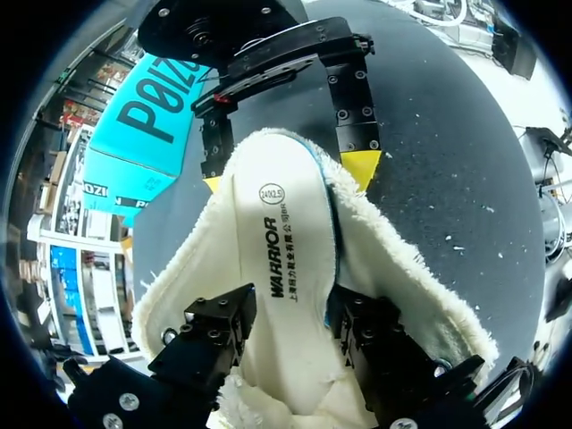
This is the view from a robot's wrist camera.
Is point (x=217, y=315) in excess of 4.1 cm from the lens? Yes
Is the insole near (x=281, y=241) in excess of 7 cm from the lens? Yes
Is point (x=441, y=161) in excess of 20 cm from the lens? No
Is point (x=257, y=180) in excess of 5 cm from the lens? Yes
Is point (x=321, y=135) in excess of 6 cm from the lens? Yes
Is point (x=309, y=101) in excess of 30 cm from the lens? No
